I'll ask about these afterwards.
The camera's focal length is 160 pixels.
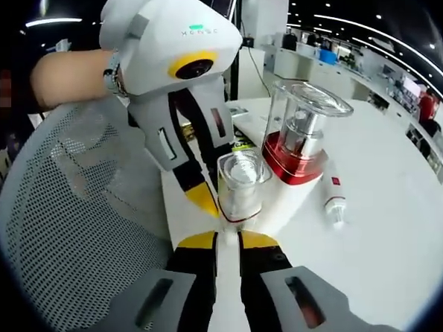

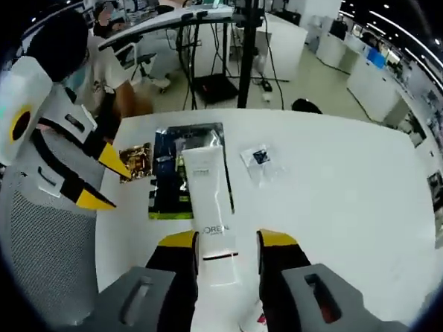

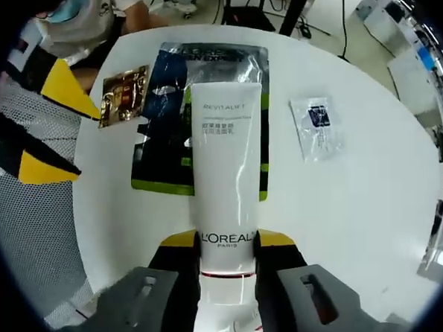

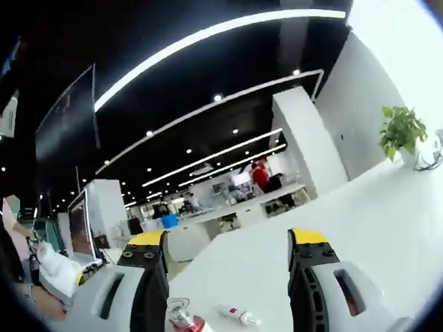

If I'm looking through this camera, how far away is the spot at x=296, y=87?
Its depth is about 273.7 centimeters.
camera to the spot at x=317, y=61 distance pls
About 209.2 centimeters.
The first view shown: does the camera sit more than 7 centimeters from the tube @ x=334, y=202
yes
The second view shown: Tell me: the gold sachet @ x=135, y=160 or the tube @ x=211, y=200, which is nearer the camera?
That would be the tube.
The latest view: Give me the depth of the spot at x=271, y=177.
Its depth is about 378.3 centimeters.
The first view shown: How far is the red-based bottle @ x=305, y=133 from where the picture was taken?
Maybe 7.0 centimeters.
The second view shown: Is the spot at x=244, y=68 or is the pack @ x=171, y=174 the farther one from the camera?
My answer is the spot at x=244, y=68.
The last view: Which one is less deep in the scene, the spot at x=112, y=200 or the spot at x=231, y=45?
The spot at x=231, y=45 is nearer.
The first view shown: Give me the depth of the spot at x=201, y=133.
Depth: 13.9 centimeters.
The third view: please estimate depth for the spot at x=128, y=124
Close to 13.0 centimeters.
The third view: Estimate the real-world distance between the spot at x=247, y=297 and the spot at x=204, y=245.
Approximately 9.3 centimeters.
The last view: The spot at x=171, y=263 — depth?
267.0 centimeters or so.
